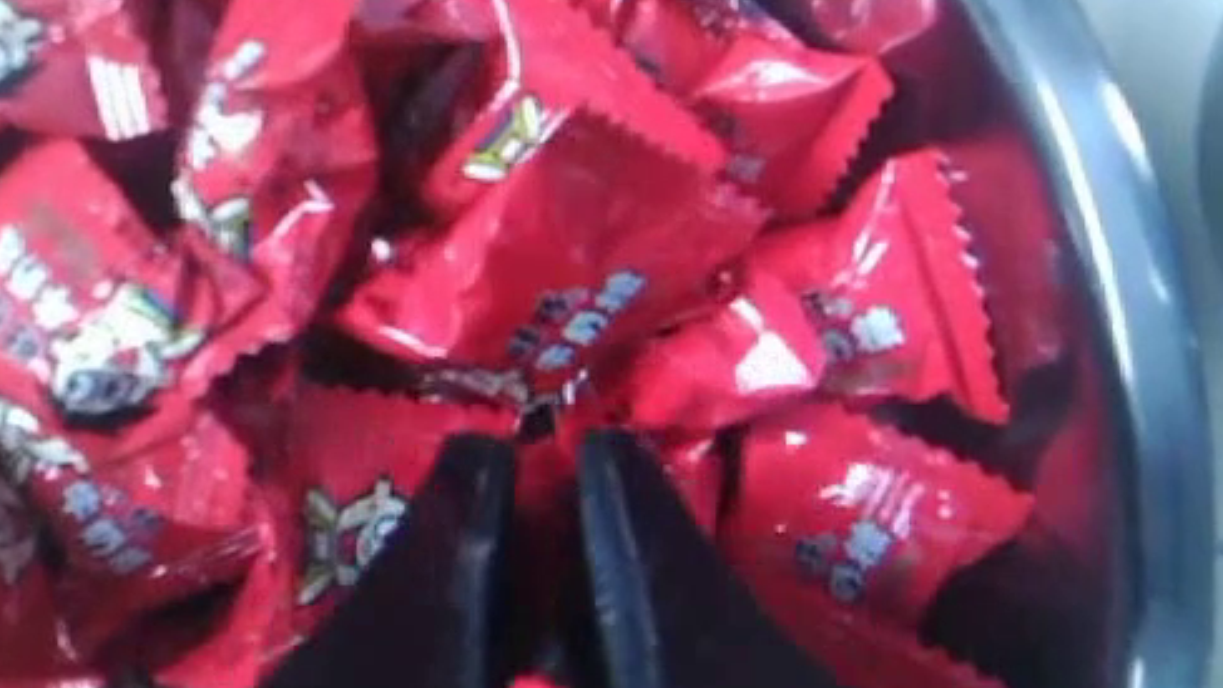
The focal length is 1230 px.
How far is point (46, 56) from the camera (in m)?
0.125
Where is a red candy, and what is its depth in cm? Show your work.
Location: (852, 513)
Opposite edges: (826, 614), (904, 435)
Size in the image = √((904 - 826)² + (614 - 435)²) = 195 px
Physical size ≈ 2.1 cm
Distance from the camera = focal length · physical size / size in the image = 1230 · 2.1 / 195 = 13.2 cm
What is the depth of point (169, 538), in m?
0.134
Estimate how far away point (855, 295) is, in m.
0.133
